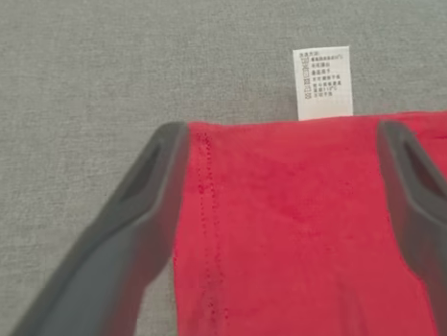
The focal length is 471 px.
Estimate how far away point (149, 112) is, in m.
0.220
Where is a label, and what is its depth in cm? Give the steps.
Position in the image: (322, 81)
Opposite edges: (320, 47), (326, 117)
Apparent size = sqrt((326 - 320)^2 + (117 - 47)^2) = 70 px
Real size ≈ 3.2 cm
Depth = focal length * real size / apparent size = 471 * 3.2 / 70 = 21.5 cm
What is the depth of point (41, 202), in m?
0.187
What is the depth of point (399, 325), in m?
0.164
